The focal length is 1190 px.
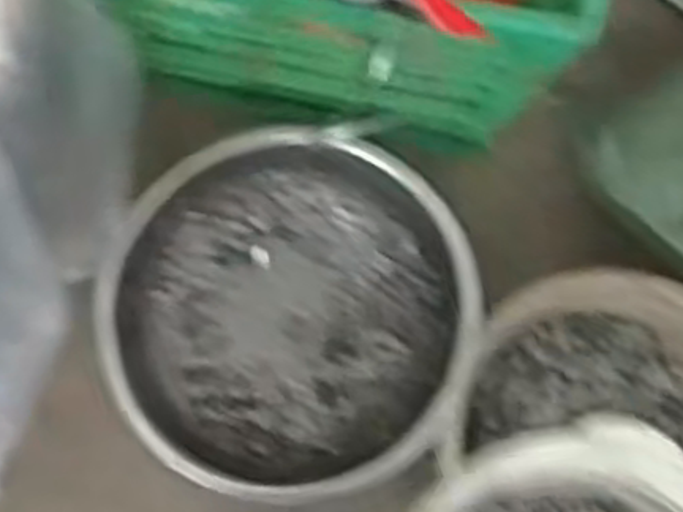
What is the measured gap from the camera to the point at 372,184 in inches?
48.01

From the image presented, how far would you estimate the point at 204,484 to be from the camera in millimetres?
1151

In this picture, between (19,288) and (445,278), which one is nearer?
(19,288)

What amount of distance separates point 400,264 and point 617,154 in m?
0.23

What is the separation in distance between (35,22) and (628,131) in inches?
21.41

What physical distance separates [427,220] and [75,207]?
1.130ft

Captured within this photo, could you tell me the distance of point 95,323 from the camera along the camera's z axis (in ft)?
3.76

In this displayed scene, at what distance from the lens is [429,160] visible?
132.4 centimetres

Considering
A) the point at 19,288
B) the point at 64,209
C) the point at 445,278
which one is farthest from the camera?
the point at 445,278

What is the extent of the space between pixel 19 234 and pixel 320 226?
0.42 metres

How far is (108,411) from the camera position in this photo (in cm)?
114.8

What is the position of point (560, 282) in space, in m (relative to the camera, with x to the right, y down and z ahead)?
(0.209, 0.026, 1.198)

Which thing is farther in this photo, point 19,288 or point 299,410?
point 299,410

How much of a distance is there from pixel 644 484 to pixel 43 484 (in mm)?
714

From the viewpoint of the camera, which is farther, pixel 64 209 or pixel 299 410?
pixel 299 410

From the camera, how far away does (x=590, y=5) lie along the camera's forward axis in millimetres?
946

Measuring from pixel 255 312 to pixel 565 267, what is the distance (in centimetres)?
31.5

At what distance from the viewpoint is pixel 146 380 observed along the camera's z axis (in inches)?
47.17

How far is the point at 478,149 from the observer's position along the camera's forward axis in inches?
47.88

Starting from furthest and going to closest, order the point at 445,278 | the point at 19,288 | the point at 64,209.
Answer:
the point at 445,278 > the point at 64,209 > the point at 19,288

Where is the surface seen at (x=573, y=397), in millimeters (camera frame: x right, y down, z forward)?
(228, 142, 1235)

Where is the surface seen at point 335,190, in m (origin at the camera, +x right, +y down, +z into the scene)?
(-0.007, -0.069, 1.267)

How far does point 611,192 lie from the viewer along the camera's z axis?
1.23 m
